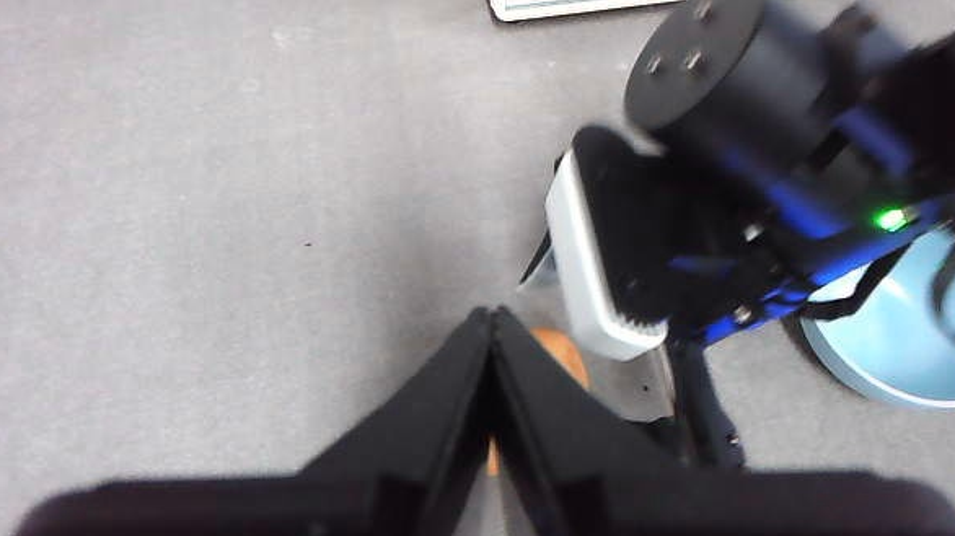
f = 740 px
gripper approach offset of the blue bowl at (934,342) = 271 millimetres
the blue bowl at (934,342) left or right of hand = right
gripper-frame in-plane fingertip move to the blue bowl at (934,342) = 260 millimetres right, 170 millimetres down
